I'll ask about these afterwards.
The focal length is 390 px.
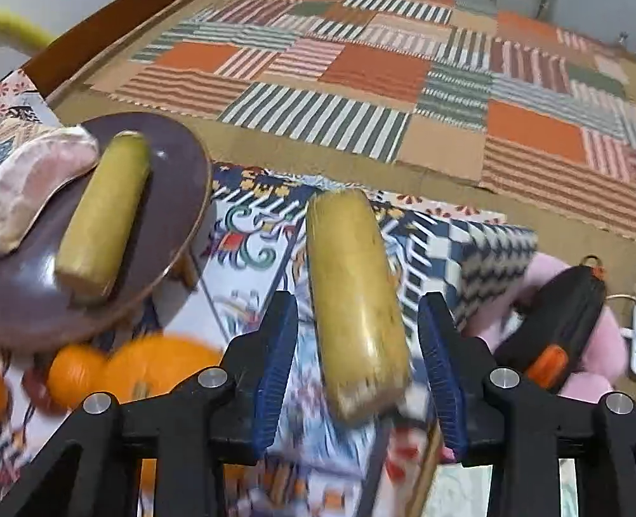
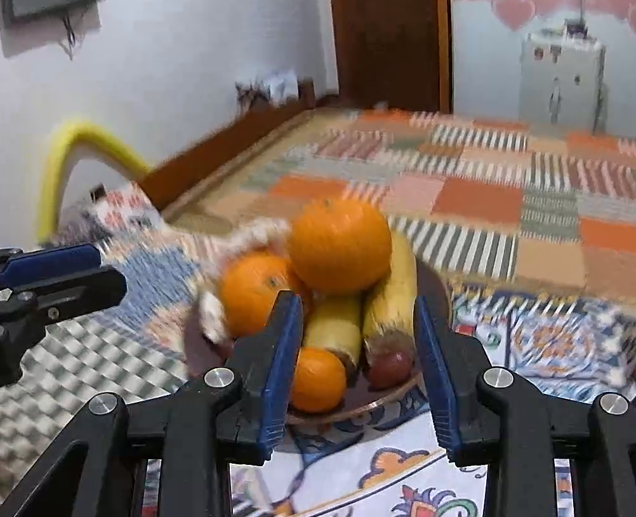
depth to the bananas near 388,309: 232 mm
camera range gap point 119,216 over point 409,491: 551 mm
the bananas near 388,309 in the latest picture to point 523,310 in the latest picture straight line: 124 mm
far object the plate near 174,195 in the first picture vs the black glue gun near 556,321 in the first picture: the black glue gun
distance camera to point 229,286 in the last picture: 257 mm
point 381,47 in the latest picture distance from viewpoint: 2467 mm
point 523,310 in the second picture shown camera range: 273 mm
